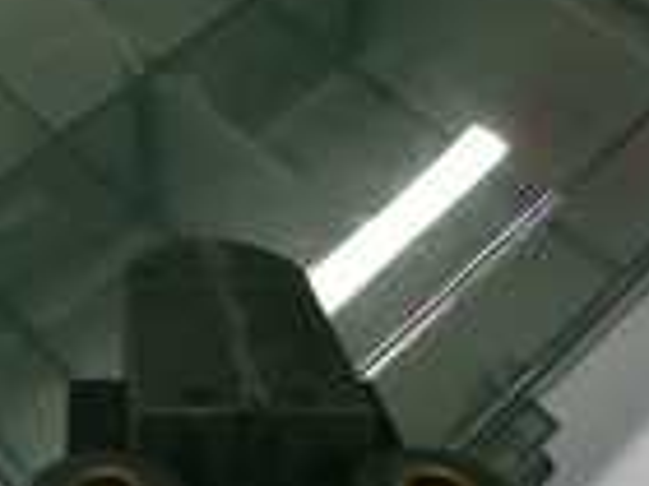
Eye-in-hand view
<question>Tell me whether the point at (642, 243) is closer to the camera than the point at (248, 280).</question>
<answer>no</answer>
<question>Is the gap between the camera and the point at (238, 266) smaller than 0.19 metres?</question>
<answer>yes</answer>
<question>Checking: how far is the point at (132, 141) from my camera right now (metres)? Digits only.</question>
<answer>0.139</answer>
<question>For my depth test, please say which of the point at (90, 182) and the point at (108, 405) is the farther object.</question>
<answer>point at (90, 182)</answer>
<question>If you measured straight from the point at (642, 423) to the point at (108, 405) with a ruler, what would you get (metres)? Digits only.</question>
<answer>0.103</answer>
<question>Depth to the point at (642, 423), please. Measure in metres. Digits only.</question>
<answer>0.167</answer>
